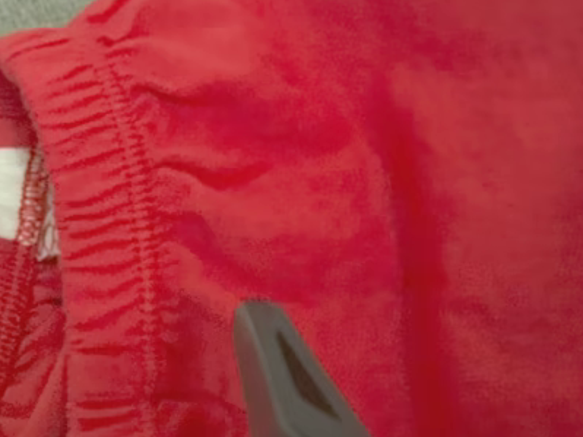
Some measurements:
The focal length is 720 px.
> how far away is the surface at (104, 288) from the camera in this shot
The surface at (104, 288) sits about 12.8 cm away.
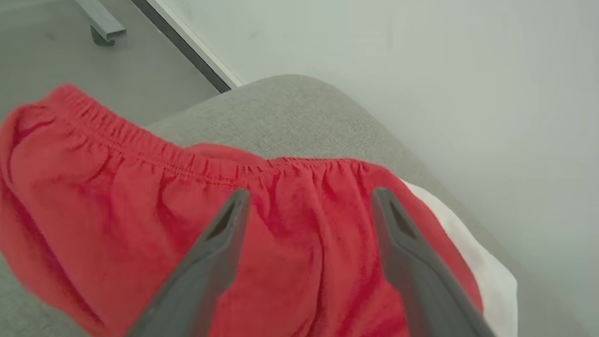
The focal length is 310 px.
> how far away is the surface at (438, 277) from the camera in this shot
The surface at (438, 277) sits about 7.0 cm away.
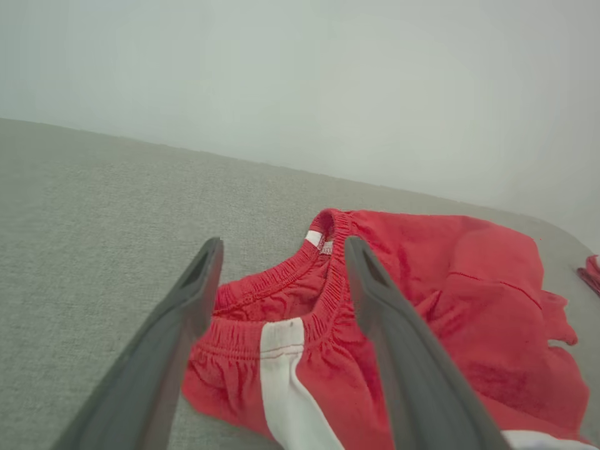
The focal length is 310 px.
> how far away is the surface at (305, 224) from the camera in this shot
The surface at (305, 224) sits about 30.4 cm away.
